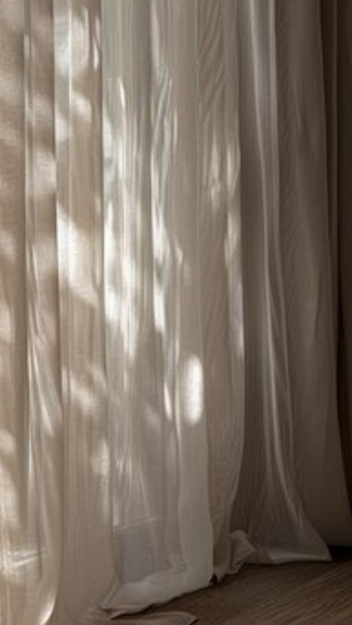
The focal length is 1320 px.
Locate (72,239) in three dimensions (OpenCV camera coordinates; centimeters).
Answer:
(-22, -15, 276)

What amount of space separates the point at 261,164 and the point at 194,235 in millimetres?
408

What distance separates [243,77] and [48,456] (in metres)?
1.35

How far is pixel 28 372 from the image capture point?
101 inches

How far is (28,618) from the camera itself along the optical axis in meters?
2.59

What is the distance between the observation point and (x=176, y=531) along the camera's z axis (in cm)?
315

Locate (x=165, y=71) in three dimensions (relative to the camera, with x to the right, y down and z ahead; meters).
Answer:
(-0.03, -0.56, 3.11)

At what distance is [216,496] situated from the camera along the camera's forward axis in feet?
10.9

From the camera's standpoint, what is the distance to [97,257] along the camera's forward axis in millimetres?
2797

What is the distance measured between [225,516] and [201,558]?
0.63 feet

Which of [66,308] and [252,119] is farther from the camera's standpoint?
[252,119]

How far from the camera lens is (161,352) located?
10.2ft

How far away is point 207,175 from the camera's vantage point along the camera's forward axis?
130 inches

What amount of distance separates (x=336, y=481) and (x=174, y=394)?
695 mm

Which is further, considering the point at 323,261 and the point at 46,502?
the point at 323,261

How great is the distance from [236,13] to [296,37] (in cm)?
17

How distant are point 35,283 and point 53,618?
2.22 ft

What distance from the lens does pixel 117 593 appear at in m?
2.91

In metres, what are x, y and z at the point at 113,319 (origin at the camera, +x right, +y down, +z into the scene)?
(-0.14, 0.02, 3.00)

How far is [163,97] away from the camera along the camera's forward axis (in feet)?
10.2
